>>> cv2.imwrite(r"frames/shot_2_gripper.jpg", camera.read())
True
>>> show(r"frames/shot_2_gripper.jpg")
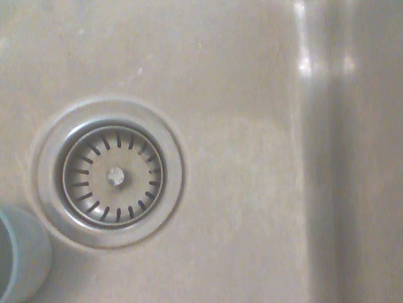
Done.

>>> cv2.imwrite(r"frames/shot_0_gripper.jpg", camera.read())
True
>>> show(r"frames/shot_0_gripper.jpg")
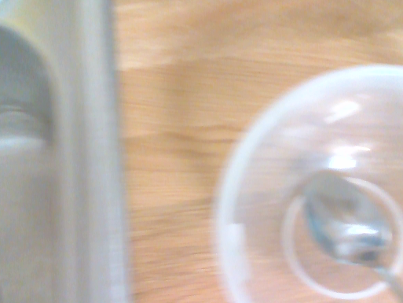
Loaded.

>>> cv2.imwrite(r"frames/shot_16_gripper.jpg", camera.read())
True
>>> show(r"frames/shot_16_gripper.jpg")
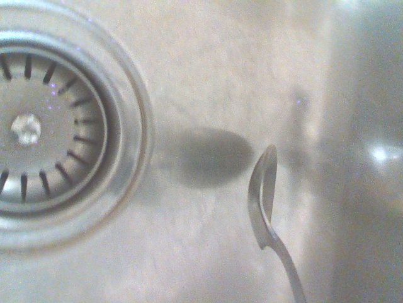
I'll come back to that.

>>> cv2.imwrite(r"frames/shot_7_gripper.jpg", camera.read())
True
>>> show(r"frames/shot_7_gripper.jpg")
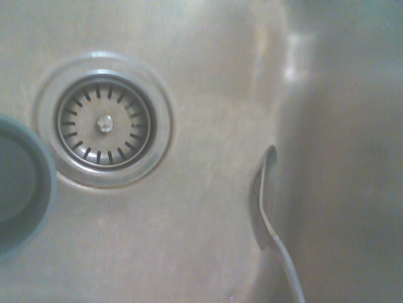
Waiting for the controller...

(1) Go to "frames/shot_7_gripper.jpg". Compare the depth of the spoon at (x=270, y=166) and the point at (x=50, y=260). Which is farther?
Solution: I think the spoon at (x=270, y=166).
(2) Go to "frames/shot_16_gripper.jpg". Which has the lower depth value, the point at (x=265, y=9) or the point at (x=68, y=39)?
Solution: Should be the point at (x=68, y=39).
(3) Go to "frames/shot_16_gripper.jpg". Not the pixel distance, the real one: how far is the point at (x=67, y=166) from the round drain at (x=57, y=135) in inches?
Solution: 0.7 inches
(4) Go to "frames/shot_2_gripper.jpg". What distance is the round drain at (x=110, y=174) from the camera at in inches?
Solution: Its depth is about 16.2 inches.
